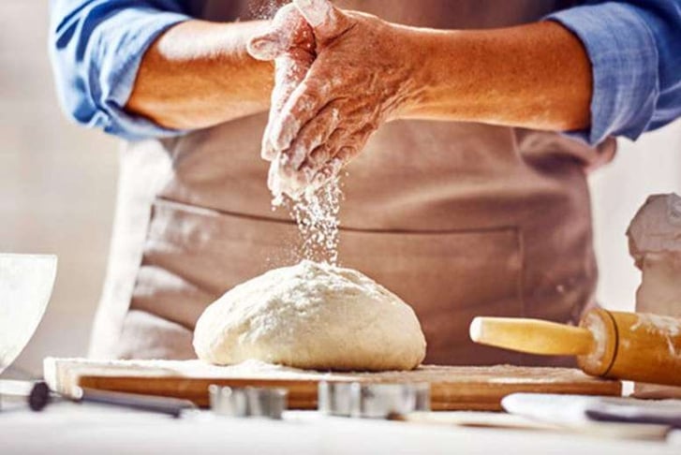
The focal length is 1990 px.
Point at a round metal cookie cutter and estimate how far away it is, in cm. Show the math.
Location: (372, 399)
Opposite edges: (318, 399), (429, 398)
Size in the image = sqrt((429 - 318)^2 + (399 - 398)^2) = 111 px
Actual size ≈ 8.0 cm
Distance from the camera = focal length * actual size / size in the image = 1990 * 8.0 / 111 = 143.4 cm
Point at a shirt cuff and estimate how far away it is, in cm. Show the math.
Location: (126, 72)
Opposite edges: (119, 135), (138, 9)
Size in the image = sqrt((138 - 119)^2 + (135 - 9)^2) = 127 px
Actual size ≈ 13.1 cm
Distance from the camera = focal length * actual size / size in the image = 1990 * 13.1 / 127 = 205.3 cm
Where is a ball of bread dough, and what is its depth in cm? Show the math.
Location: (312, 322)
Opposite edges: (199, 318), (419, 326)
Size in the image = sqrt((419 - 199)^2 + (326 - 318)^2) = 220 px
Actual size ≈ 19.0 cm
Distance from the camera = focal length * actual size / size in the image = 1990 * 19.0 / 220 = 171.9 cm
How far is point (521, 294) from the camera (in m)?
2.135
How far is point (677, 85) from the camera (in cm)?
207.4
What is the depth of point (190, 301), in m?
2.105
